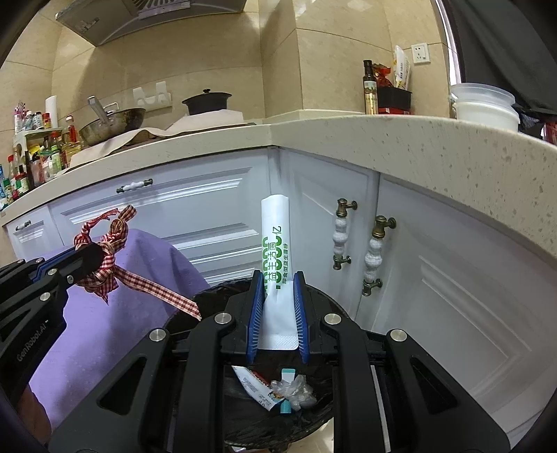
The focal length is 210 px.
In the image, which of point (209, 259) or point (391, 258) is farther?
point (209, 259)

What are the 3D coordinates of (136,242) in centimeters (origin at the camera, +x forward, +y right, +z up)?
(35.9, -28.4, -3.5)

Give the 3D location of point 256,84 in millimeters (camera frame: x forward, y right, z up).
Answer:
(957, -123, 744)

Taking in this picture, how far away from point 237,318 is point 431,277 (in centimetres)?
20.5

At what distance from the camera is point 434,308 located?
6.89 inches

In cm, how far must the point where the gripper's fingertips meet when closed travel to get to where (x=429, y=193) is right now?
16.2

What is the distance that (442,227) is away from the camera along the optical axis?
159 millimetres

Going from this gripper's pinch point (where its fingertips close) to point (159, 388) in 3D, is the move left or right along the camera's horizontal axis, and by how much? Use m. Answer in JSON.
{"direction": "left", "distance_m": 0.037}

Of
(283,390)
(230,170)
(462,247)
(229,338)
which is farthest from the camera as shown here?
(230,170)

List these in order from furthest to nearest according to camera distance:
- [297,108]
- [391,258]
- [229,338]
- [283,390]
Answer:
[297,108]
[283,390]
[391,258]
[229,338]

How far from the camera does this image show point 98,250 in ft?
0.356

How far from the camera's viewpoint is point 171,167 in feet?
1.669

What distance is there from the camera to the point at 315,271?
1.612ft

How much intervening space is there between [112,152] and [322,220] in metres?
0.611

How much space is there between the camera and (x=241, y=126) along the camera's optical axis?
55.4 centimetres

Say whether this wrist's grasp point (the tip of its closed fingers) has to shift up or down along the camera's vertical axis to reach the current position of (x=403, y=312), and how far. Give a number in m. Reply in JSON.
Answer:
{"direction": "down", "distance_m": 0.076}

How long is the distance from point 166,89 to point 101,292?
1.114m

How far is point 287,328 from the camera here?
4.21 inches

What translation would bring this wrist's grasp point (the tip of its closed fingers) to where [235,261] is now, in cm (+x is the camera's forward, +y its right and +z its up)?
(56.6, -14.8, -8.6)

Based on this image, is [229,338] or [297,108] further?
[297,108]

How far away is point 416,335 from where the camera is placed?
200 mm

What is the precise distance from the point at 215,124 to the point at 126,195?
1.136 ft

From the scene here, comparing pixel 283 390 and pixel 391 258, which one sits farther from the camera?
pixel 283 390

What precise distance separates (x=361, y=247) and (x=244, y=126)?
423 millimetres

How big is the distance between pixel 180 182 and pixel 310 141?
382 millimetres

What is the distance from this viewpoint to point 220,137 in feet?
1.670

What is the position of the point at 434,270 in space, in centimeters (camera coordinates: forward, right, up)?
(17.5, 16.0, -4.7)
